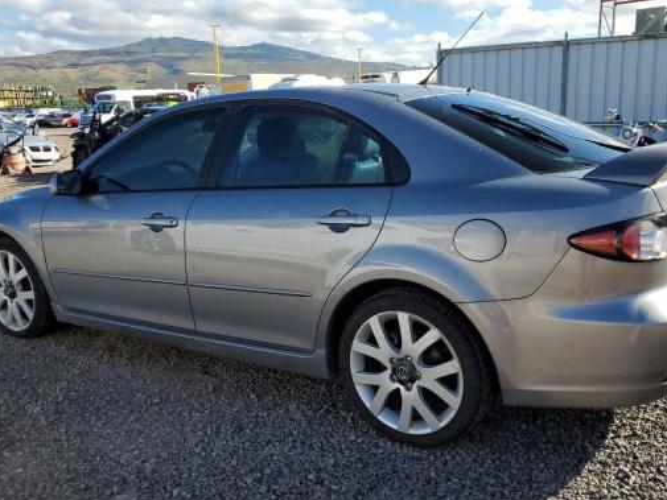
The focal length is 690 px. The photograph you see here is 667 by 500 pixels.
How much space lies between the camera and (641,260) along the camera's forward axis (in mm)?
2497

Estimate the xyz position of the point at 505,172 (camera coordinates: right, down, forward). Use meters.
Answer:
(0.69, -0.31, 2.80)

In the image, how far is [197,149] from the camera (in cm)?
376

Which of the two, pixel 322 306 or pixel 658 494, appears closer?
pixel 658 494

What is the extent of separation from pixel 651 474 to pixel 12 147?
1929cm

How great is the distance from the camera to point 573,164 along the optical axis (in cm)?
294

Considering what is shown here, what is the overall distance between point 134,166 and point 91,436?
155 cm

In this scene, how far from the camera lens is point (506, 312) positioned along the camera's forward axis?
267 cm

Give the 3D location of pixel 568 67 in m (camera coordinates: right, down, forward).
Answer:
(5.25, -4.07, 15.50)

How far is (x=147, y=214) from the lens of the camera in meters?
3.76

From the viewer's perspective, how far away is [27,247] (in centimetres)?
445

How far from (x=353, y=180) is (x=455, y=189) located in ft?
1.68

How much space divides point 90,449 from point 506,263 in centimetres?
205

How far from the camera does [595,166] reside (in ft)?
9.66

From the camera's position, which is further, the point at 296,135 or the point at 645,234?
the point at 296,135

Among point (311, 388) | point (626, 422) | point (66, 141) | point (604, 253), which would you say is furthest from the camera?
point (66, 141)

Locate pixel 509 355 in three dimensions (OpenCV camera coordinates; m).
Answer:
(0.69, 0.42, 2.71)

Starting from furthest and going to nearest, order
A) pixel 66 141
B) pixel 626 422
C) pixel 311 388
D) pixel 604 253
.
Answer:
pixel 66 141, pixel 311 388, pixel 626 422, pixel 604 253

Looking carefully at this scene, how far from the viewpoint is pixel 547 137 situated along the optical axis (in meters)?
3.21

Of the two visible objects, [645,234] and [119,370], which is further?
[119,370]

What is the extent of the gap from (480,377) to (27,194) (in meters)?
3.29

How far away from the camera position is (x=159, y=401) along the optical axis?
367cm

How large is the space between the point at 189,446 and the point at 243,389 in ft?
2.07
